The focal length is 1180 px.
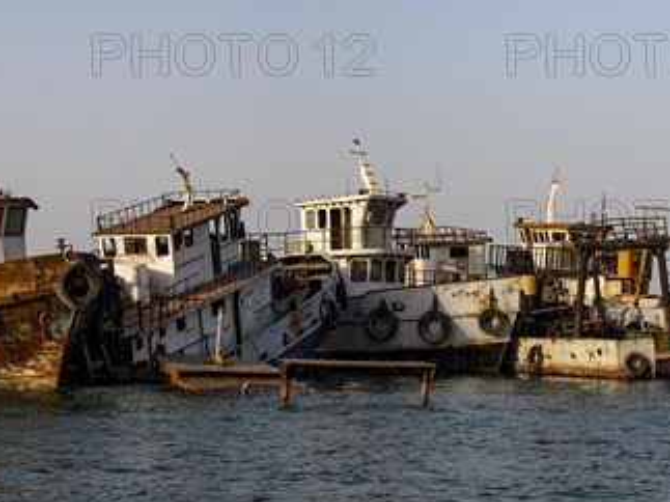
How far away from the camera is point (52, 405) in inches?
1208

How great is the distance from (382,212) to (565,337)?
974 cm

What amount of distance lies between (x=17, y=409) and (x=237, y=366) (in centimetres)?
859

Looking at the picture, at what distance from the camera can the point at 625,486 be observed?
2182cm

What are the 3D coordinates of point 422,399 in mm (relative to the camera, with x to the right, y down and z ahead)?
(2584, 4412, 34986)

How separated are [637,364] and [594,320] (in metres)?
6.92

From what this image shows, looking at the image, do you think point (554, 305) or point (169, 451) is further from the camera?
point (554, 305)

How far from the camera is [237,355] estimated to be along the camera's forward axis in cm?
4114

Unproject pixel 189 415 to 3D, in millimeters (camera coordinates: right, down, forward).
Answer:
(-3697, 4199, 29754)

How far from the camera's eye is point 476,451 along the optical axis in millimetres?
25731

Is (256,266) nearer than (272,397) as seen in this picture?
No

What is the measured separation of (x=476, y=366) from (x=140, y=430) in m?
22.6

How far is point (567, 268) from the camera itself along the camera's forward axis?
6085 centimetres

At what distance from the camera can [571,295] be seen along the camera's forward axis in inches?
2334

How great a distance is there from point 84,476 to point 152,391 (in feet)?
46.4

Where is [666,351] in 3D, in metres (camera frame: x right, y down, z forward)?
(13.35, 4.06, 47.78)

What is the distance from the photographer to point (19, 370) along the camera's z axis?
33.3 meters

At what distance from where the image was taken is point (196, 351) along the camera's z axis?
39513mm

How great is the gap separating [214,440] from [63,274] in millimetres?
8505

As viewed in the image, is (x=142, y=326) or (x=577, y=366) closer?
(x=142, y=326)

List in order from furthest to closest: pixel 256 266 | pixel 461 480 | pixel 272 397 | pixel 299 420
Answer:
pixel 256 266, pixel 272 397, pixel 299 420, pixel 461 480

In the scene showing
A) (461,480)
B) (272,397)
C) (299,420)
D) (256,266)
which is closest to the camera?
(461,480)

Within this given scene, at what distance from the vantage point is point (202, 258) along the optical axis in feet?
140
